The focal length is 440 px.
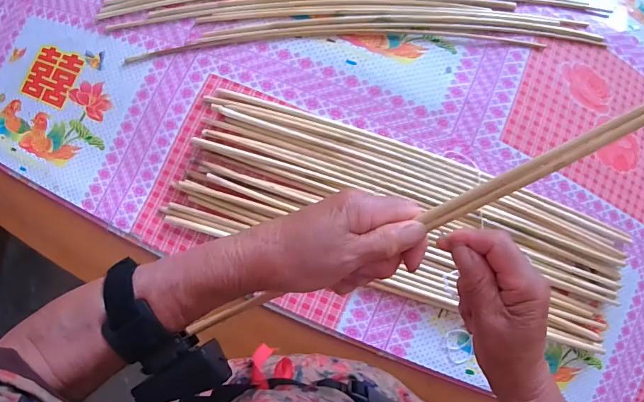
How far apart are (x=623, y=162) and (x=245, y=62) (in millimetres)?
558

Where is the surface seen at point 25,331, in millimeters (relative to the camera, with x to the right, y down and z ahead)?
(-200, 81, 231)

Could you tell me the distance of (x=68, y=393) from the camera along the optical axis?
0.751 feet

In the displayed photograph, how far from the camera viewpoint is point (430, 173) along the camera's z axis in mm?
531

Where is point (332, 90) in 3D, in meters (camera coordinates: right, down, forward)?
(0.012, -0.141, 0.547)

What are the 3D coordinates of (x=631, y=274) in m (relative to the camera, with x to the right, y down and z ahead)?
(0.451, 0.098, 0.511)

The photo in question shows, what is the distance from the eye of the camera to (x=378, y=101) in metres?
0.55

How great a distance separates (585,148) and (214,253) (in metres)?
0.23

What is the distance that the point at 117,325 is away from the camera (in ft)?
0.78

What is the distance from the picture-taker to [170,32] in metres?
0.56

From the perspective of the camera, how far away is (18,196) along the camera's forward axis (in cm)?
55.3

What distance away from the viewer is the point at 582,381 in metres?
0.49

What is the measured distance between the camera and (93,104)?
55.5 centimetres

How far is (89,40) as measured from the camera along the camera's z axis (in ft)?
1.85

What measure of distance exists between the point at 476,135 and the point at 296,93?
238mm

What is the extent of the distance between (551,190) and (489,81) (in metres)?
0.17
